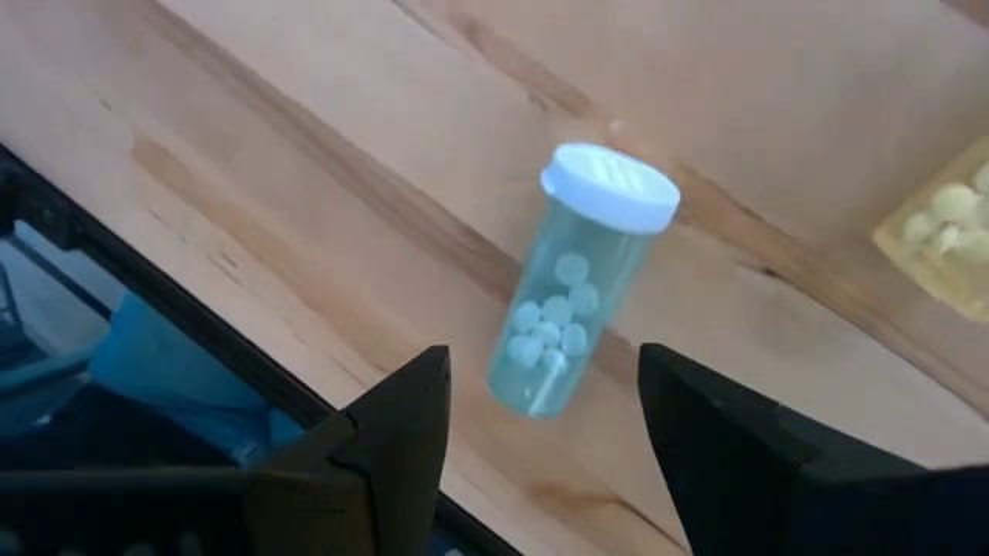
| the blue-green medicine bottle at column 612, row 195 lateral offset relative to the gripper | 10 mm right |
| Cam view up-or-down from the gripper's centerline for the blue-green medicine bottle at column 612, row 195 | up |
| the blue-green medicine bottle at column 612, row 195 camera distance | 93 mm |
